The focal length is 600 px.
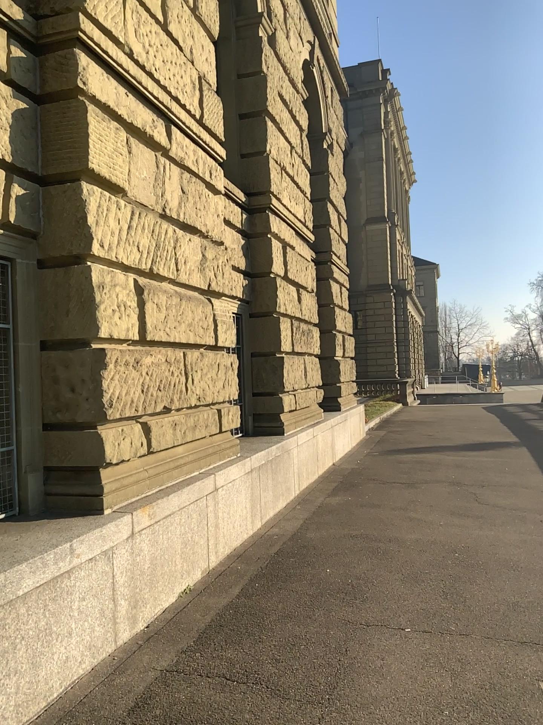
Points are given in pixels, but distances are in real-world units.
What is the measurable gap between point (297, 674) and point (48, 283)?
261cm

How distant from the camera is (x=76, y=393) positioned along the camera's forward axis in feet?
12.1

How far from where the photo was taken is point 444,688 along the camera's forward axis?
291 cm

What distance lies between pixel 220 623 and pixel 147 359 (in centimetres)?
175

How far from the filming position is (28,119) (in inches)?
143

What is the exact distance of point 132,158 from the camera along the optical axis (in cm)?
432

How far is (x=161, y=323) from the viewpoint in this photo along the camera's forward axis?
435cm

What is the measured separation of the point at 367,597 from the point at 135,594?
1.52 meters

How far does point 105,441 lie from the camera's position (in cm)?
367

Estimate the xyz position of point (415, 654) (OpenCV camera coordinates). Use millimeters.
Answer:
(784, 1614, 3246)

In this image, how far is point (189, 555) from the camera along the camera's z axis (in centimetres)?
421

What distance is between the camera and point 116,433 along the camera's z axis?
3.77m

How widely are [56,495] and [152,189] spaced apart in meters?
2.29

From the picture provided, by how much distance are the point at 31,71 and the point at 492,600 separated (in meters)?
4.42

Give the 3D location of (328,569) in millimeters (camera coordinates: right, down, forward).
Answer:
(435, 1615, 4535)

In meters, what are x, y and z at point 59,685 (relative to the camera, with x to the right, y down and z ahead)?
(-1.01, 1.58, 2.87)

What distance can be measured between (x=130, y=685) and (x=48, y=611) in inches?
22.0

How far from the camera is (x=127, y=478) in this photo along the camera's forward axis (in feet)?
12.7
